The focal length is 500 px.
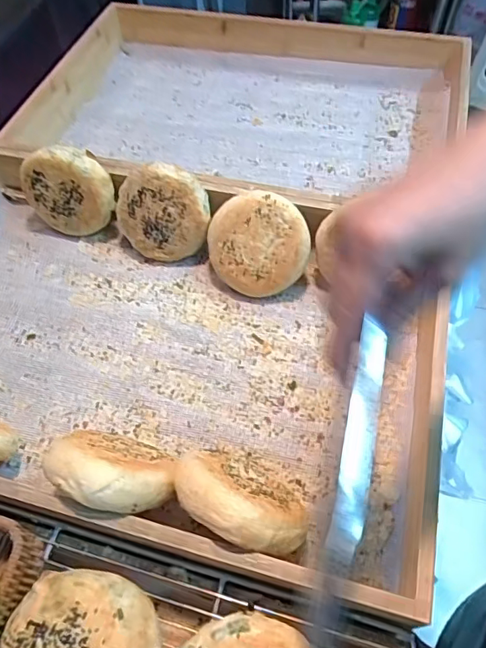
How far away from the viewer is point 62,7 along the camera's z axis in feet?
3.318

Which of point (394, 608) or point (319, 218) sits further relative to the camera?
point (319, 218)

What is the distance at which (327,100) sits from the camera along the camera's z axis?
2.761 feet

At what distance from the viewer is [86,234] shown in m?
0.680

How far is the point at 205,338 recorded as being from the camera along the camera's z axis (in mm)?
580

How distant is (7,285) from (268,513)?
0.461m

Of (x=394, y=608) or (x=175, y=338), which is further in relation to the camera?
(x=175, y=338)

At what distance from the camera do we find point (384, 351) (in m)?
0.279

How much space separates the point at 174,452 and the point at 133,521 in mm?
117

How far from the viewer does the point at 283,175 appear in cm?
74.4

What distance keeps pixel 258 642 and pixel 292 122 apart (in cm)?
73.0

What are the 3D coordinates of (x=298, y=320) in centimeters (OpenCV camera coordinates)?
(6.5, -0.4, 59.0)

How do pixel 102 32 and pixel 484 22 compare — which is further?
pixel 484 22

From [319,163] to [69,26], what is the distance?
678 millimetres

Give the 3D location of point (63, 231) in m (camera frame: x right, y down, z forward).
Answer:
(-0.243, -0.126, 0.679)

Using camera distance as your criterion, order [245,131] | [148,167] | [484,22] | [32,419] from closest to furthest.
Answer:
[32,419], [148,167], [245,131], [484,22]

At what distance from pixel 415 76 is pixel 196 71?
39.1 cm

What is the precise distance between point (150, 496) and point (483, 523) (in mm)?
1115

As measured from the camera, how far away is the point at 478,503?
4.082 ft

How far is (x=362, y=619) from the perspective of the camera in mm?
384

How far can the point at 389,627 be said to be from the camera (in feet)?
1.242

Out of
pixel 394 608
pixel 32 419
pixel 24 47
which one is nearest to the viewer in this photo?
pixel 394 608

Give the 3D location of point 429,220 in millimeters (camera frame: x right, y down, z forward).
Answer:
(91, -50, 244)
